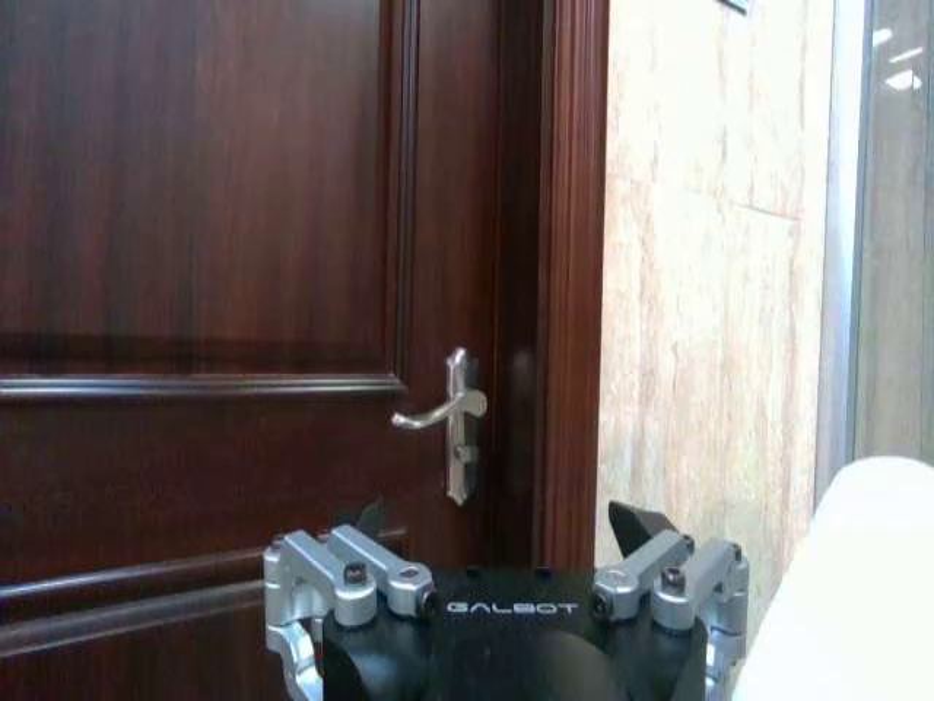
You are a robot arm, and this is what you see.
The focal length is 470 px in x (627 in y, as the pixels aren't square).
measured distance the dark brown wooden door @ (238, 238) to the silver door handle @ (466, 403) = 0.28m
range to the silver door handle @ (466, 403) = 0.55m
